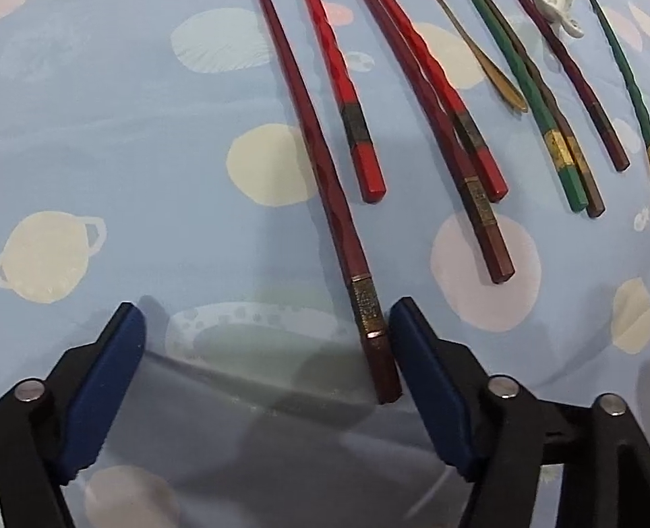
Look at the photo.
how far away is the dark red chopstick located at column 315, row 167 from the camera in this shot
Estimated at 14.4 centimeters.
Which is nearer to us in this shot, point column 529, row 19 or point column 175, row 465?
It looks like point column 175, row 465 is nearer.
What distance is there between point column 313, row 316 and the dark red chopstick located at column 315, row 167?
Around 5.3 centimeters, point to point.
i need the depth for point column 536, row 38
The camera is 20.1 centimeters from point column 536, row 38.
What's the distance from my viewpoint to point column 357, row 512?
It's roughly 11.0 centimeters from the lens.
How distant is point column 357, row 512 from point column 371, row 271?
It comes to 7.8 centimeters.
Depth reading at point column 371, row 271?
About 13.5 centimeters.
